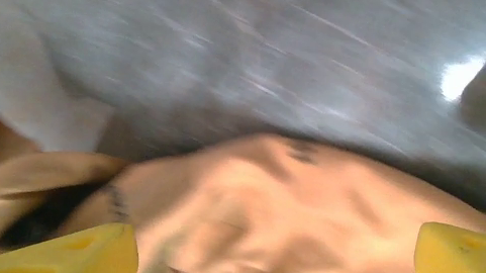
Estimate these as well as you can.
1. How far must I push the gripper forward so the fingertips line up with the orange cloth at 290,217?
~42 mm
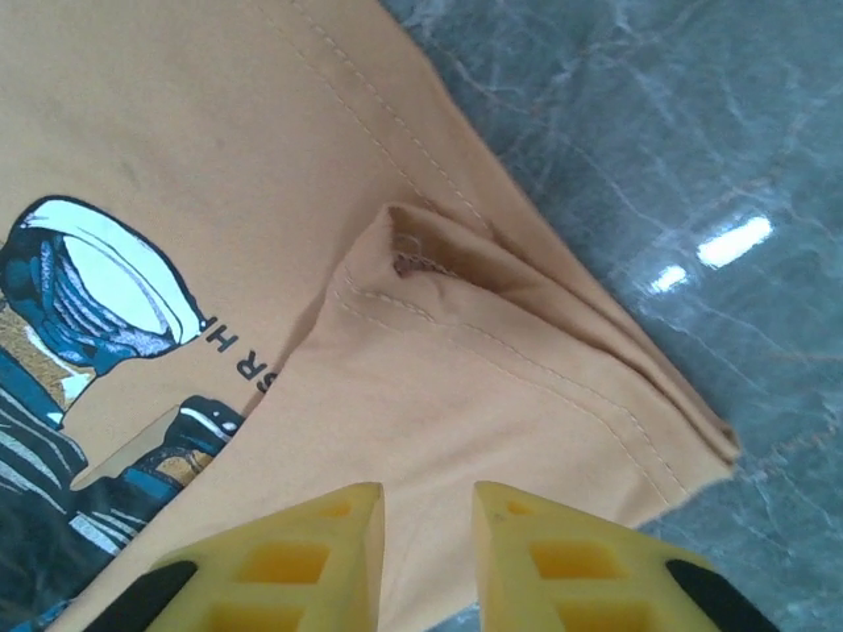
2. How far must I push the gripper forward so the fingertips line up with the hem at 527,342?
~36 mm
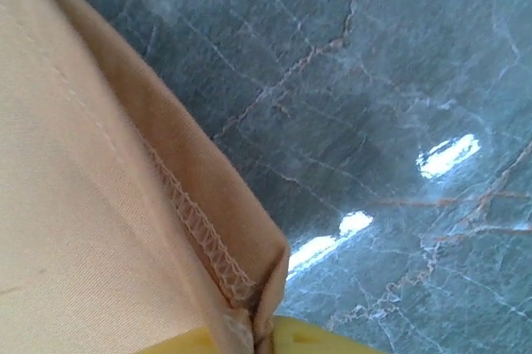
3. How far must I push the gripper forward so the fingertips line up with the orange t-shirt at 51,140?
~26 mm
